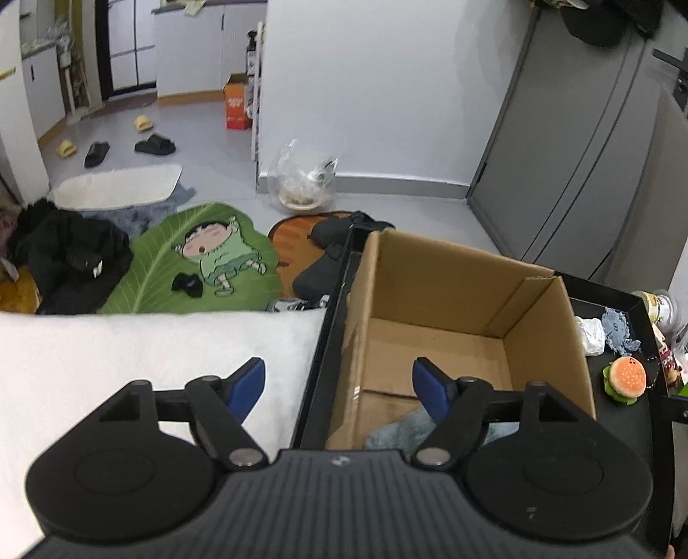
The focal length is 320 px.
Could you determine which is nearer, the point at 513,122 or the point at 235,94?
the point at 513,122

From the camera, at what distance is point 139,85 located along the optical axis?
6.066 ft

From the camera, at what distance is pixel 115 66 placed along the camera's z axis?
1.636 metres

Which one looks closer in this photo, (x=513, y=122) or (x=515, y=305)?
(x=515, y=305)

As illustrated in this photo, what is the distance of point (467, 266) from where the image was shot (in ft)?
0.707

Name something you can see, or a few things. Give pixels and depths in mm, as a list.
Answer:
- white fluffy cloth [129, 366]: 217 mm
- cardboard box [452, 344]: 258 mm

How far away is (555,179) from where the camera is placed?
824 mm

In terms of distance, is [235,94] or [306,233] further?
[235,94]

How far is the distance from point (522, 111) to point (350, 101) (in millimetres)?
636

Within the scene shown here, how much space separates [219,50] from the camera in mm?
1506

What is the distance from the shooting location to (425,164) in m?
1.175

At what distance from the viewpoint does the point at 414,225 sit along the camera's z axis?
1.144m

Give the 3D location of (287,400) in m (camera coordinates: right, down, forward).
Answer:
(-0.037, 0.082, 0.220)

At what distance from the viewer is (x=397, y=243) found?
8.35 inches

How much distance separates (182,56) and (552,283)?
2.268 m

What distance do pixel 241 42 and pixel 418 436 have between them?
2.199m

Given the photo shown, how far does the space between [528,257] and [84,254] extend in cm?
141.3

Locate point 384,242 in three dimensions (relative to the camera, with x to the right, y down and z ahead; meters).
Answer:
(0.031, -0.031, 0.214)
